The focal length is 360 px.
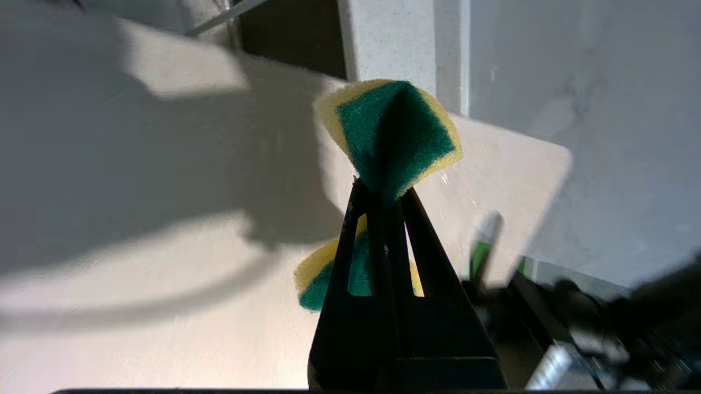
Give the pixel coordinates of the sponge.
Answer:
(397, 134)

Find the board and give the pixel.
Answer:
(165, 245)

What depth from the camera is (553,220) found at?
19.84 inches
